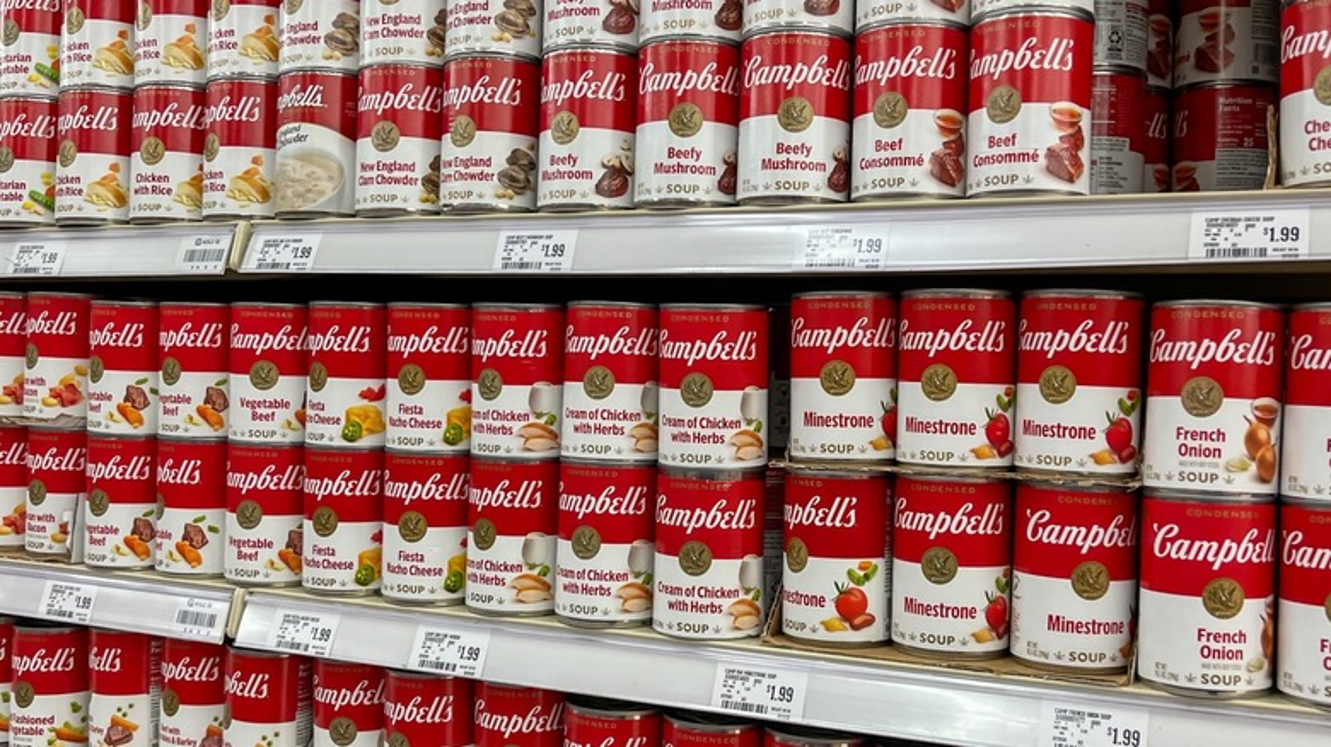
how long is the price tag at (1249, 236) actually, not in the image
No need to be exact.

Approx. 6 cm.

how long is the thing, the campbell's soup can at (1207, 594)
No need to be exact.

Approx. 10 cm.

Tell me how wide the campbell's soup can at (1207, 594) is. No need to be exact.

Approx. 7 cm.

distance from camera to the campbell's soup can at (1207, 594)? No need to be exact.

Approx. 93 cm.

